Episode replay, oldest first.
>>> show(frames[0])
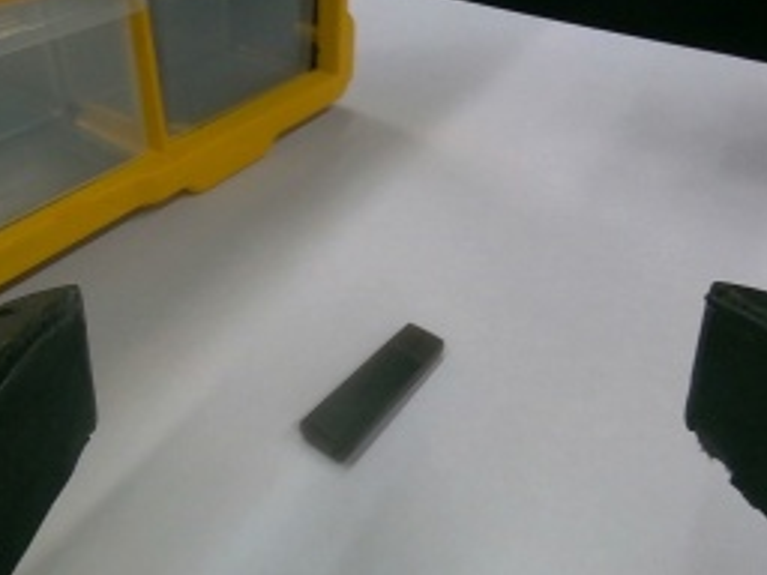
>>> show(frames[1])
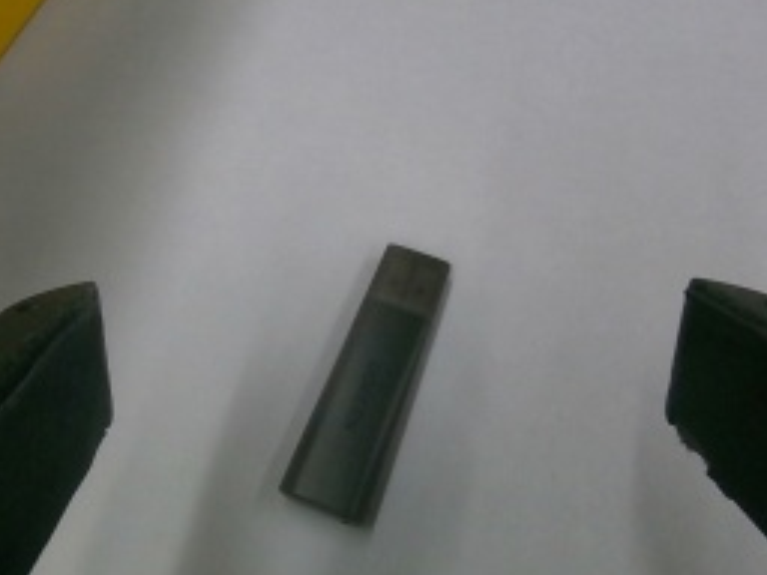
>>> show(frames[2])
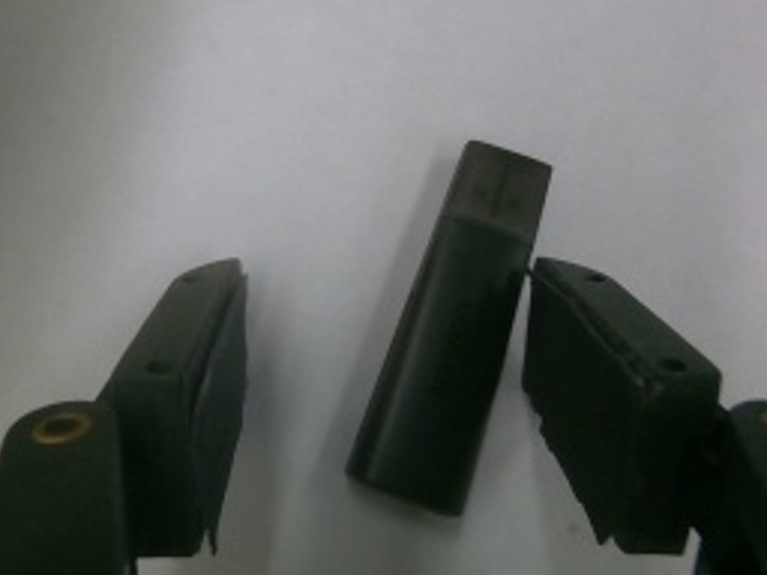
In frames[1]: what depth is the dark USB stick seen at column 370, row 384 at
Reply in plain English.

It's roughly 13.9 cm from the lens.

